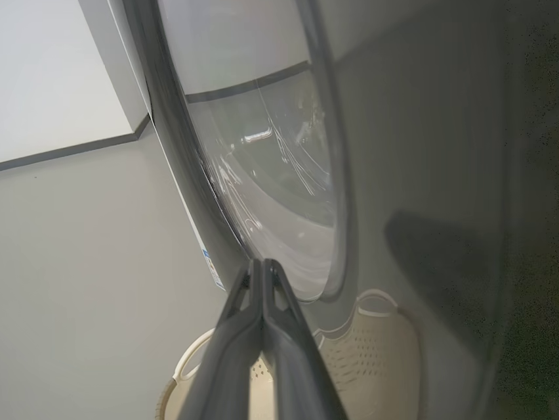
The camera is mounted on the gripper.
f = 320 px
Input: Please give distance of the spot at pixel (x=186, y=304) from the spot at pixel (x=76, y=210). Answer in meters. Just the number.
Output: 0.67
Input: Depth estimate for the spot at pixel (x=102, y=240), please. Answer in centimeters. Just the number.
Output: 89
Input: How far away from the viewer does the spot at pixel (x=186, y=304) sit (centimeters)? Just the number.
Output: 67
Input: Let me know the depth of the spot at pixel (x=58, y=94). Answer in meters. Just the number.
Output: 1.20
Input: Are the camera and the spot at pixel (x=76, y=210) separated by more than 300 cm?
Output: no
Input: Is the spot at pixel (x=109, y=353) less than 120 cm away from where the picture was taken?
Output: yes
